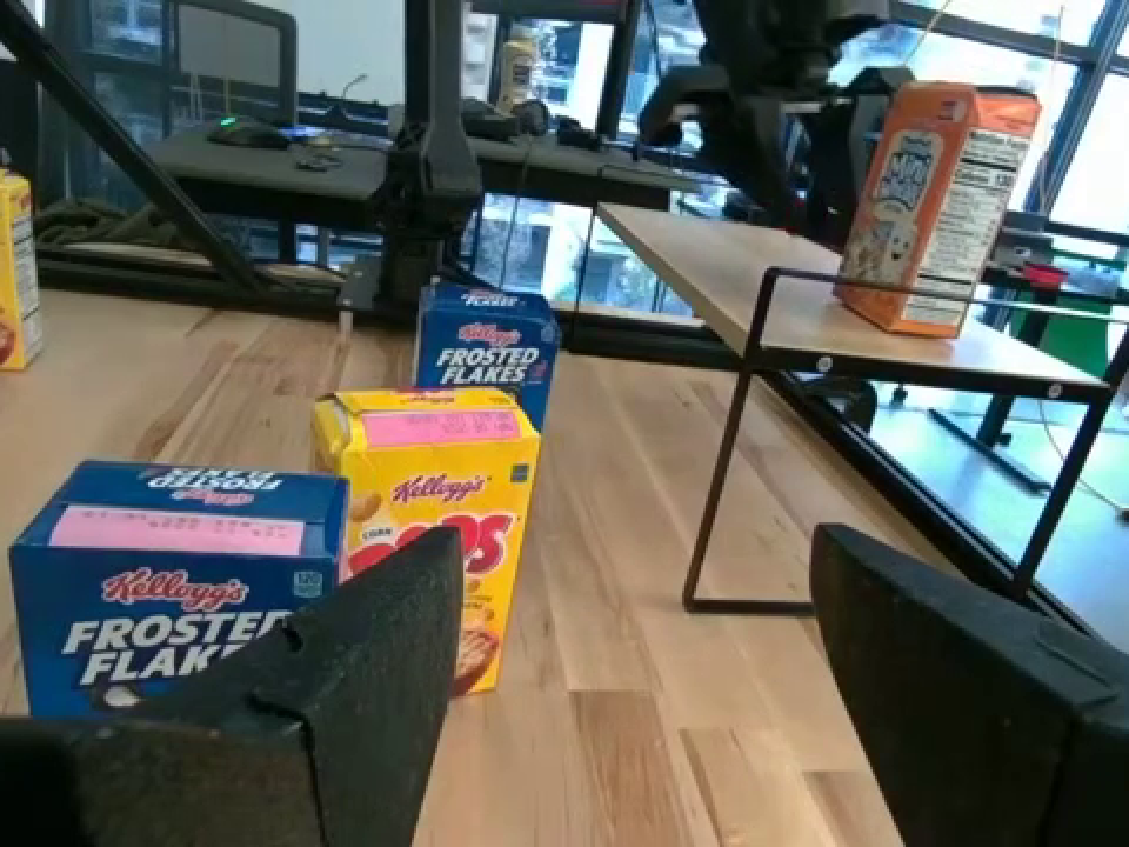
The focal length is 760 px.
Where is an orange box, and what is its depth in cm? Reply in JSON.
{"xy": [960, 128], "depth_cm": 36.5}
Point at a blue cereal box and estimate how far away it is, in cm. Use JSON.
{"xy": [170, 556], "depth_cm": 17.8}
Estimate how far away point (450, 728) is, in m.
0.30
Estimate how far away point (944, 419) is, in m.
3.56
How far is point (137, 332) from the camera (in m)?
0.61
